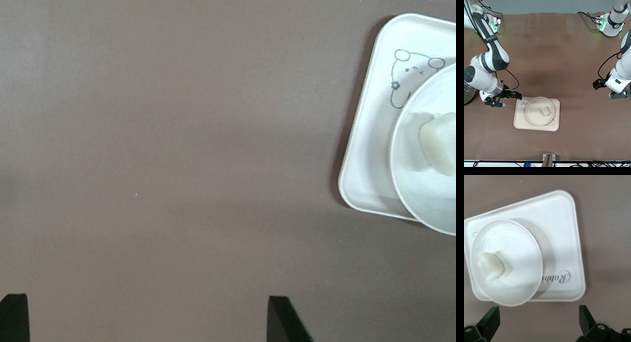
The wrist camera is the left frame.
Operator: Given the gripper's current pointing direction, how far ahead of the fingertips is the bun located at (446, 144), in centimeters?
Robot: 28.6 cm more.
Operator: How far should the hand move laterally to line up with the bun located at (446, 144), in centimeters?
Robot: 31.0 cm to the right or so.
